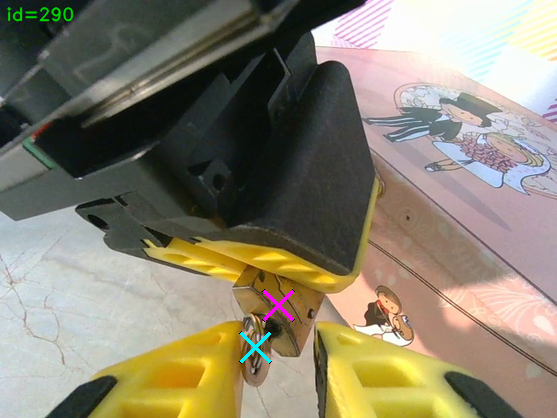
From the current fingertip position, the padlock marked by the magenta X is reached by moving 0.0 centimeters left, 0.6 centimeters up and 0.7 centimeters forward.
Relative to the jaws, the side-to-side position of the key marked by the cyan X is 0.7 centimeters left.
